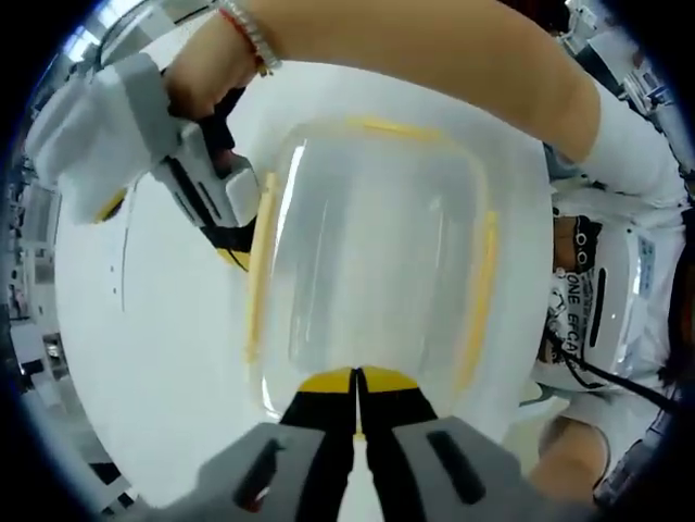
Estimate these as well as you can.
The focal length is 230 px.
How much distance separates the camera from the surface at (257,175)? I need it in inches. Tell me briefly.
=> 8.0 in from the camera.
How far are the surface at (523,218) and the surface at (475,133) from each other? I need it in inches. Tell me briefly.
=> About 4.3 in.
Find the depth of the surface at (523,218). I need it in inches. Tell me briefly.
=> Depth: 7.8 in.
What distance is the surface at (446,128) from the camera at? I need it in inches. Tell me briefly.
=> I'd say 7.9 in.
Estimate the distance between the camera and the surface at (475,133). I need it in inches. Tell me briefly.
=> Roughly 7.9 in.
